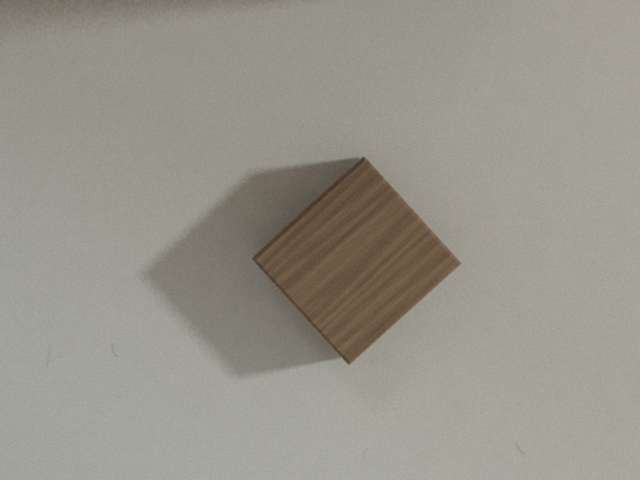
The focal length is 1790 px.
The estimated depth of the block @ (356, 260) from the camera is 0.527 meters.
From the viewpoint of this photo, the spot at (544, 47) is 0.547 meters away.
In this image, the depth of the spot at (377, 294) is roughly 0.527 meters.
Relative to the camera, the spot at (364, 295) sits at a depth of 0.527 meters.
The spot at (567, 470) sits 0.553 meters from the camera.
The segment joining the spot at (474, 28) and the block @ (356, 260) has a length of 0.082 meters.
